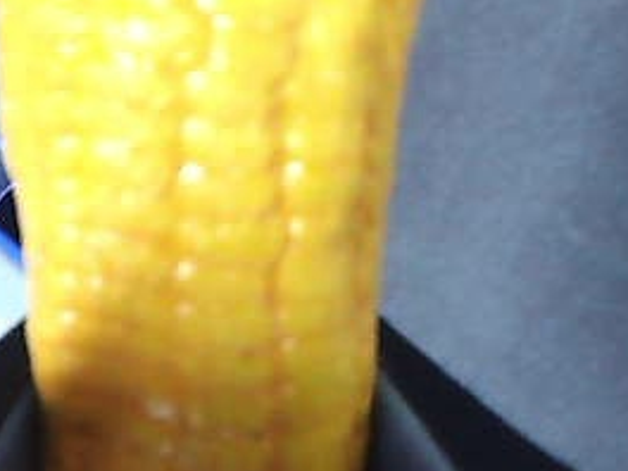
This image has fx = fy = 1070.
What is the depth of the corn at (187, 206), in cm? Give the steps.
Real size ≈ 3.4 cm
Endpoints: (20, 206), (386, 206)
Apparent size = 386 - 20 = 366 px
Depth = focal length · real size / apparent size = 1070 · 3.4 / 366 = 9.9 cm
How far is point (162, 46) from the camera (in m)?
0.089
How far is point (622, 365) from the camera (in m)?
0.302
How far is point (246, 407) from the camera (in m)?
0.096
